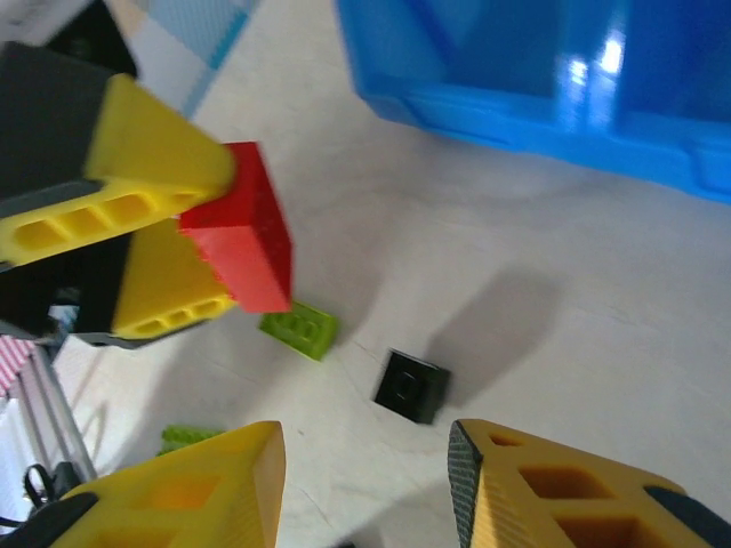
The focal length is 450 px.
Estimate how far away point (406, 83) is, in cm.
26.6
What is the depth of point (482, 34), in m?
0.315
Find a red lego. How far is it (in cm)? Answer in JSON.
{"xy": [240, 233], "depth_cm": 13.3}
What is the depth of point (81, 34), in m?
0.176
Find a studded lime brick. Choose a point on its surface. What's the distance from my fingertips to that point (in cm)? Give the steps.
Where the fingertips would meet: pixel (367, 444), depth ≈ 9.3 cm
Studded lime brick: pixel (308, 330), depth ≈ 31.0 cm
Forward = object depth − fingertip depth = 31.0 − 9.3 = 21.7 cm
Right of the fingertips ≈ -3.7 cm
Down from the fingertips ≈ 0.3 cm
Straight-line distance = √(forward² + right² + down²) = √(21.7² + (-3.7)² + 0.3²) = 22.0 cm
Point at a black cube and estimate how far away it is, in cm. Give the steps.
Location: (412, 391)
Edge pixels: (383, 377), (444, 401)
Size in pixels = √((444 − 383)² + (401 − 377)²) = 66 px
Physical size ≈ 3.5 cm
Distance = focal length × physical size / size in pixels = 450 × 3.5 / 66 = 23.9 cm
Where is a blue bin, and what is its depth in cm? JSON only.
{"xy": [602, 85], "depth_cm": 17.7}
